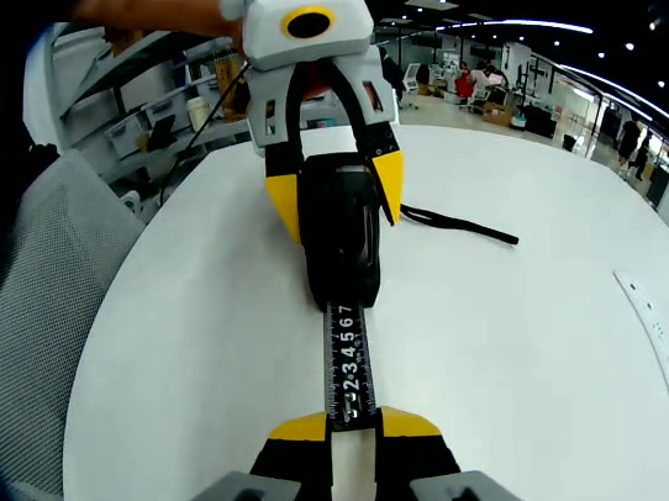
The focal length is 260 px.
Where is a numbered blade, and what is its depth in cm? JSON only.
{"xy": [351, 409], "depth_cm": 11.9}
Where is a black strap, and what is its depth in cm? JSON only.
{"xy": [417, 215], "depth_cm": 23.6}
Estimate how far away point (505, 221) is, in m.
0.233
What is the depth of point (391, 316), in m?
0.166
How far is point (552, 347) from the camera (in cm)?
14.2
